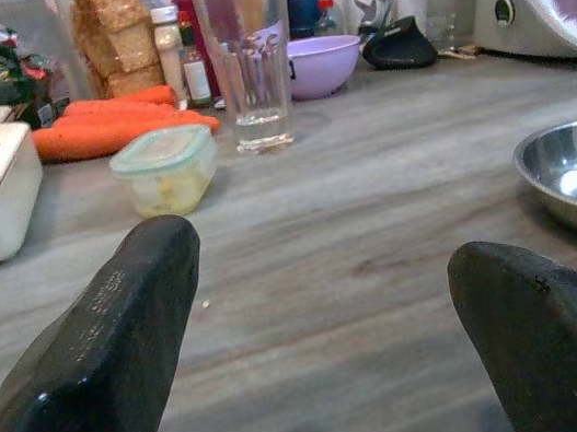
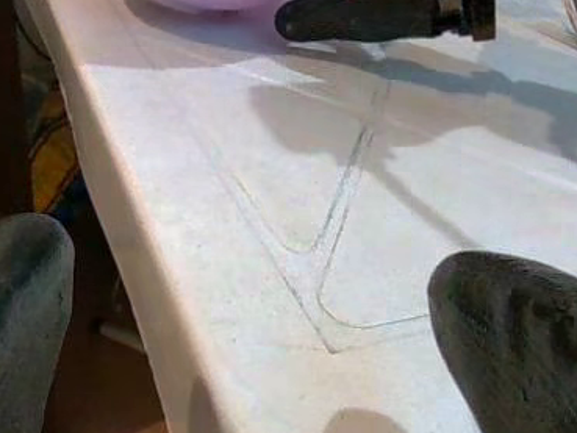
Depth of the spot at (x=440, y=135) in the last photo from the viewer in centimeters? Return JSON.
{"answer_cm": 22.9}
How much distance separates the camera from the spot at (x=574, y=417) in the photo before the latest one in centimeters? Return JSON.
{"answer_cm": 6.2}
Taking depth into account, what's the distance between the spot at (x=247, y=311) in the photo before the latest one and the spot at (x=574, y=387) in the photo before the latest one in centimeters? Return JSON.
{"answer_cm": 16.6}
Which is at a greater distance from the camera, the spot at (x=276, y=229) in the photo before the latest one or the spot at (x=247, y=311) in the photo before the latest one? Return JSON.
{"answer": "spot at (x=276, y=229) in the photo before the latest one"}
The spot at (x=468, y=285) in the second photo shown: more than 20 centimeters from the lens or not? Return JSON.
{"answer": false}
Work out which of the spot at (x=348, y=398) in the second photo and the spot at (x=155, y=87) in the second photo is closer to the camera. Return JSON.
{"answer": "spot at (x=348, y=398) in the second photo"}
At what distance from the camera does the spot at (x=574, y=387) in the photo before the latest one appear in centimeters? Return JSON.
{"answer_cm": 6.2}
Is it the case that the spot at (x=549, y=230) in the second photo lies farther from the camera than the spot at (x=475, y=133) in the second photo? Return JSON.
{"answer": false}
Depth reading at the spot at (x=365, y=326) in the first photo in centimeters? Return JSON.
{"answer_cm": 19.2}
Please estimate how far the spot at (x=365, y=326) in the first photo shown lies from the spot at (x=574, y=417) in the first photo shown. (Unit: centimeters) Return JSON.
{"answer_cm": 13.2}
